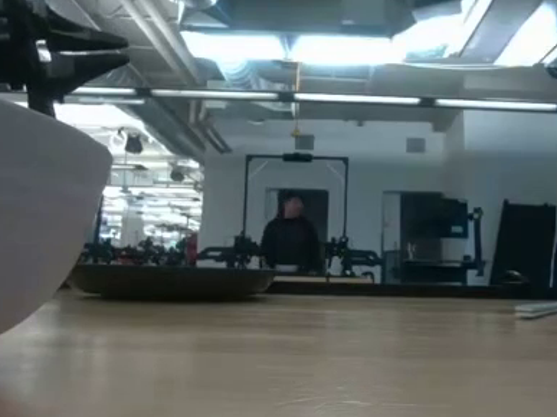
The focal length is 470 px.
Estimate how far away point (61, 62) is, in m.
0.46
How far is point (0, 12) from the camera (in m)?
0.42
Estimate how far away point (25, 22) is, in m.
0.41
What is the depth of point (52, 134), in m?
0.47
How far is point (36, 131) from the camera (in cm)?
45.8
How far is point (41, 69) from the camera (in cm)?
44.3
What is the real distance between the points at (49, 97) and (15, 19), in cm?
7.0
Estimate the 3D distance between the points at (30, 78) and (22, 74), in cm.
2.0
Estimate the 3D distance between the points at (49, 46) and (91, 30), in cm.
5.0
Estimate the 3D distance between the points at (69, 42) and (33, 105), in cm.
8.5
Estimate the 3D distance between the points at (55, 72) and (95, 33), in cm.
5.3
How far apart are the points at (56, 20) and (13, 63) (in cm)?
5.9
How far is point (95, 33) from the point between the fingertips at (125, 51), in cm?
3.1
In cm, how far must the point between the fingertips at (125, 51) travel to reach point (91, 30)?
3.4
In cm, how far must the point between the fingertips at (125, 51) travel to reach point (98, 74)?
3.7
